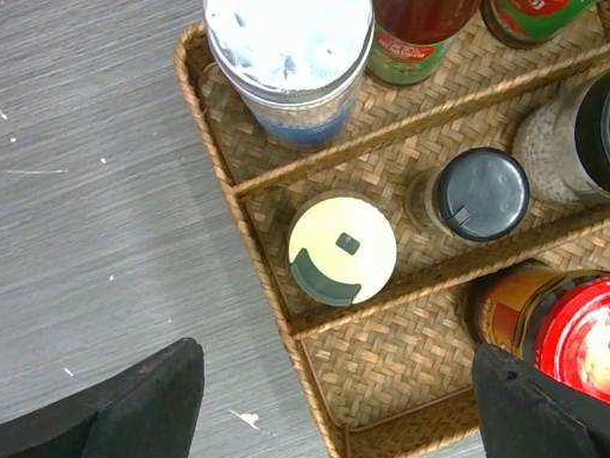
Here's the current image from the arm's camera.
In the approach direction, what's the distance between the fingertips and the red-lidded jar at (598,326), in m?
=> 0.035
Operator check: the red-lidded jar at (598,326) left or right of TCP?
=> right
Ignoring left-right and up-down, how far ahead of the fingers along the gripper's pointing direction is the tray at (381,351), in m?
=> 0.104
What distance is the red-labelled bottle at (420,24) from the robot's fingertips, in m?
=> 0.151
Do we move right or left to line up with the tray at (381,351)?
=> right
